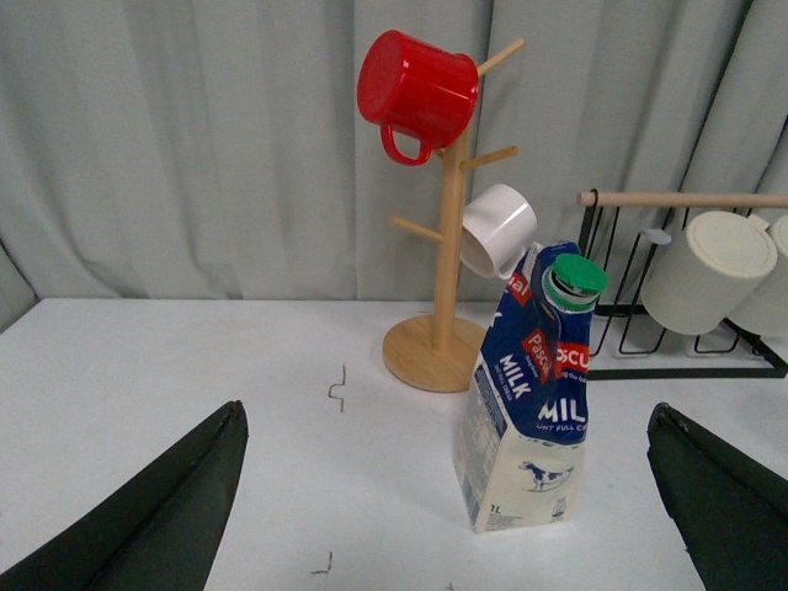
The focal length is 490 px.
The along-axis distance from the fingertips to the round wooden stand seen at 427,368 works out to 327 millimeters.
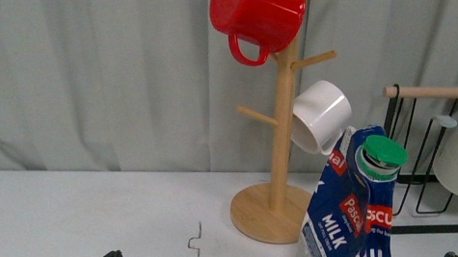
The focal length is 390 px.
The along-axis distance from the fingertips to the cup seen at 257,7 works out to 297 millimeters.
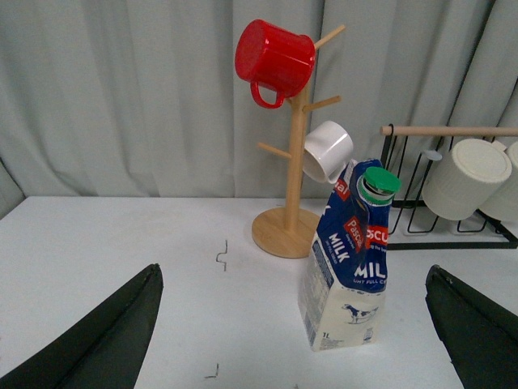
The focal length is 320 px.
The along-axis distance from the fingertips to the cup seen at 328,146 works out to 363 millimeters.
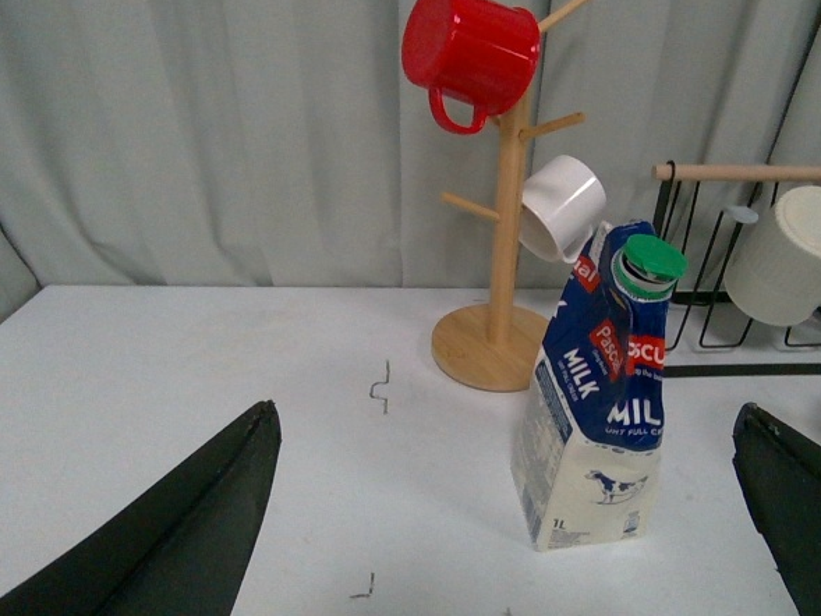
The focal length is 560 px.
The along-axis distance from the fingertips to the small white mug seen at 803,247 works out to 297 millimeters.
